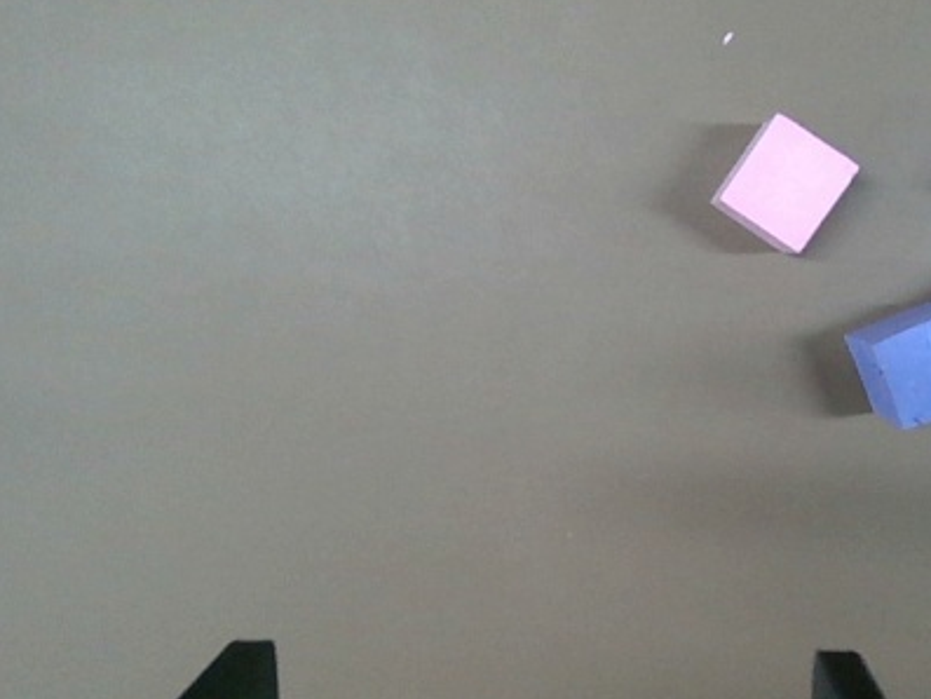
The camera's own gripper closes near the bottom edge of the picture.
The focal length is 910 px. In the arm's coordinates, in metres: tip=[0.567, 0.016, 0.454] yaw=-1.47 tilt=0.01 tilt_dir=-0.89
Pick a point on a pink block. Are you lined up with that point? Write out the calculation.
Pink block: pixel (791, 177)
Where the gripper would land: (584, 387)
Error right in the picture ≈ 0.128 m
Error up in the picture ≈ 0.133 m
Picture right, in the arm's axes = (cos(yaw), sin(yaw)) = (cos(-1.47), sin(-1.47)) = (0.101, -0.995)
Picture up, in the arm's axes = (-sin(yaw), cos(yaw)) = (0.995, 0.101)
Move = error right · picture right + error up · picture up = 0.128 · (0.101, -0.995) + 0.133 · (0.995, 0.101) = (0.145, -0.114) m
New position = tip + move = (0.567, 0.016) + (0.145, -0.114) = (0.712, -0.098) m
Distance to move = √(0.145² + (-0.114)²) = 0.184 m
Lined up (within 0.02 m)? 0.184 ≥ 0.02, so no
